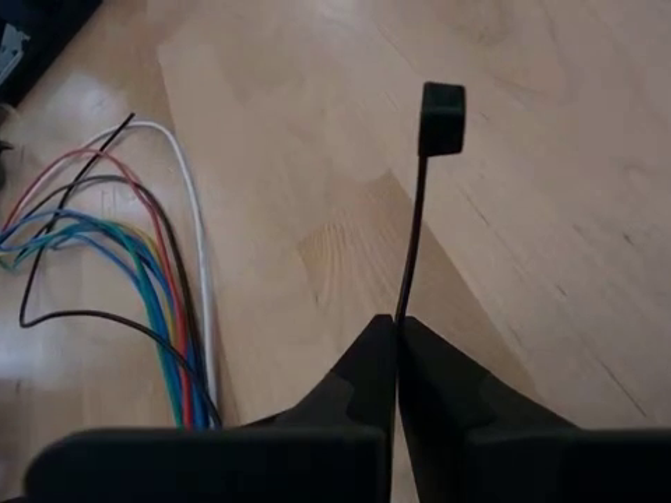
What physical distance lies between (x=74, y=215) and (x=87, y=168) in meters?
0.03

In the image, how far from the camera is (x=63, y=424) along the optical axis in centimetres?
19.9

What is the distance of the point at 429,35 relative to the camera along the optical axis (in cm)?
14.0

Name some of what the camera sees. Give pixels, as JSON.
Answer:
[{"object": "cables", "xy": [172, 301]}, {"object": "ziptie", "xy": [418, 210]}]

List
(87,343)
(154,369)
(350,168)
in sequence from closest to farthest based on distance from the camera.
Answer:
(350,168), (154,369), (87,343)

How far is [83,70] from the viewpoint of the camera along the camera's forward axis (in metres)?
0.34

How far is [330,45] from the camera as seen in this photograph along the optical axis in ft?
0.56

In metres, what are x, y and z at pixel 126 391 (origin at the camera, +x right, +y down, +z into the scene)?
(-0.081, 0.055, 0.179)

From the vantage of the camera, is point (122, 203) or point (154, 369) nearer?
point (154, 369)

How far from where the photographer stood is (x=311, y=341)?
13.0 centimetres

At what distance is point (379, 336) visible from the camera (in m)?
0.09

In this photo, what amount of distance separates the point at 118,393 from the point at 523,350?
0.16 metres

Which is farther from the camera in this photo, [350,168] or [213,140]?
[213,140]

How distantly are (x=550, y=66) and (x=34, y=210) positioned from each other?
1.041ft

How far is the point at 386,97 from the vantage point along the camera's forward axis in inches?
5.65

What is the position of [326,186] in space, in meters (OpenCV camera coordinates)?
(-0.003, -0.021, 0.147)

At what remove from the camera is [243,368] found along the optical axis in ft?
0.47

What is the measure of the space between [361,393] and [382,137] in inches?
3.64
